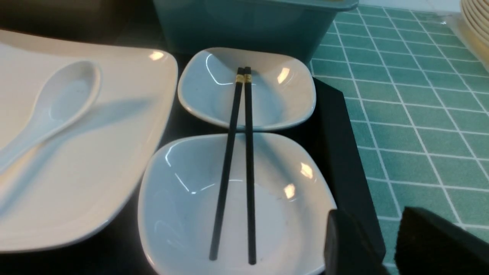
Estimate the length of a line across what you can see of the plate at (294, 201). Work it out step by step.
True size: about 12.7 cm
Edges: (138, 203), (335, 203)
Apparent size = 335 - 138 = 197 px
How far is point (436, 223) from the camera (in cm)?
9.6
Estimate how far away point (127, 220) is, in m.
0.242
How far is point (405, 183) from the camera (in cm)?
30.4
